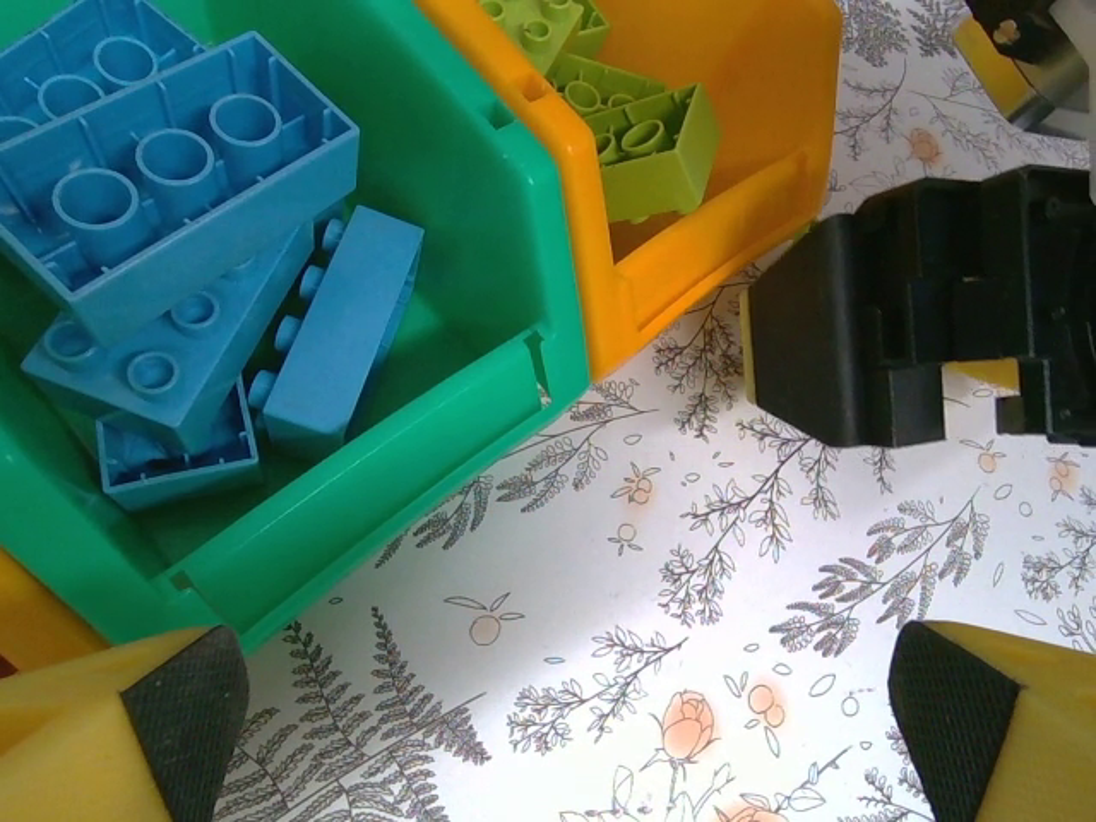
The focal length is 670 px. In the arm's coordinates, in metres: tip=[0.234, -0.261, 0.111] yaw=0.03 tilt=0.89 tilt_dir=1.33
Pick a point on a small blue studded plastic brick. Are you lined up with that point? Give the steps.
Small blue studded plastic brick: pixel (146, 192)
Where the gripper would land if it went straight down: (453, 672)
Gap right in the picture ~ -0.076 m
Gap up in the picture ~ 0.084 m
Picture right, in the arm's axes = (cos(yaw), sin(yaw)) = (cos(0.03), sin(0.03)) = (1.000, 0.030)
Picture up, in the arm's axes = (-sin(yaw), cos(yaw)) = (-0.030, 1.000)
Move = gap right * picture right + gap up * picture up = -0.076 * (1.000, 0.030) + 0.084 * (-0.030, 1.000) = (-0.079, 0.082) m
Goal = tip + move = (0.234, -0.261) + (-0.079, 0.082) = (0.155, -0.179) m
Length of the move = sqrt((-0.079)**2 + 0.082**2) = 0.114 m
Lined up (within 0.02 m)? 0.114 >= 0.02, so no
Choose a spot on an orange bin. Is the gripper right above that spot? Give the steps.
Orange bin: pixel (762, 55)
Where the gripper would land if it went straight down: (453, 672)
Gap right in the picture ~ 0.081 m
Gap up in the picture ~ 0.184 m
Picture right, in the arm's axes = (cos(yaw), sin(yaw)) = (cos(0.03), sin(0.03)) = (1.000, 0.030)
Picture up, in the arm's axes = (-sin(yaw), cos(yaw)) = (-0.030, 1.000)
Move = gap right * picture right + gap up * picture up = 0.081 * (1.000, 0.030) + 0.184 * (-0.030, 1.000) = (0.075, 0.186) m
Goal = tip + move = (0.234, -0.261) + (0.075, 0.186) = (0.309, -0.075) m
Length of the move = sqrt(0.075**2 + 0.186**2) = 0.201 m
Lined up (within 0.02 m)? 0.201 >= 0.02, so no
